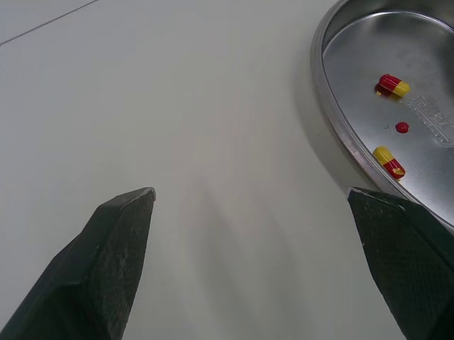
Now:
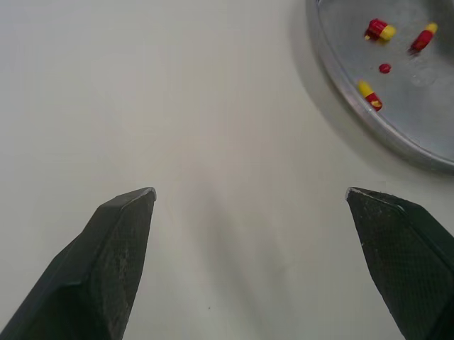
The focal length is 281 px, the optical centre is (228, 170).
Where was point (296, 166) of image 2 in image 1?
[311, 249]
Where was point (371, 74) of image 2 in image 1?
[387, 133]
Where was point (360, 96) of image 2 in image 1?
[381, 169]
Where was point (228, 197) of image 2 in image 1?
[235, 292]
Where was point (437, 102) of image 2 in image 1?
out of view
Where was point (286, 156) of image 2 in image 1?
[300, 238]
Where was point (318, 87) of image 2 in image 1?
[329, 152]
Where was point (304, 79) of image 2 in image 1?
[313, 144]
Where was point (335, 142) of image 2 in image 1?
hidden
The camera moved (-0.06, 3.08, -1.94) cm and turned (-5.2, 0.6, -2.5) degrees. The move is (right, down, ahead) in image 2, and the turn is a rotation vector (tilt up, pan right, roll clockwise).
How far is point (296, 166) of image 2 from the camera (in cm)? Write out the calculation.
In image 1: (311, 249)
Lens distortion: small
Without the rotation = (311, 249) rotated by (5.2, -0.6, 2.5) degrees = (303, 225)
Disparity in y = 225 - 166 = 59 px
Pixels from centre = 225 - 170 = 55 px
Depth = (focal length * move down - pixels from centre * move ahead) / disparity = (281 * 3.08 - 55 * (-1.94)) / 59 = (865.48 - (-106.7)) / 59 = 972.18 / 59 = 16.5 cm
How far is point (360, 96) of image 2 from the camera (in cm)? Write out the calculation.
In image 1: (381, 169)
Lens distortion: small
Without the rotation = (381, 169) rotated by (5.2, -0.6, 2.5) degrees = (378, 150)
Disparity in y = 150 - 96 = 54 px
Pixels from centre = 150 - 170 = -20 px
Depth = (focal length * move down - pixels from centre * move ahead) / disparity = (281 * 3.08 - (-20) * (-1.94)) / 54 = (865.48 - 38.8) / 54 = 826.68 / 54 = 15.3 cm
